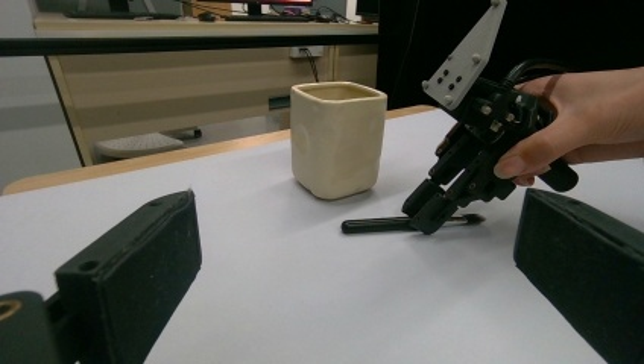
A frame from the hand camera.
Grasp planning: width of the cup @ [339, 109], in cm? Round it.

10 cm

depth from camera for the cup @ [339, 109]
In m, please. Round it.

0.30 m

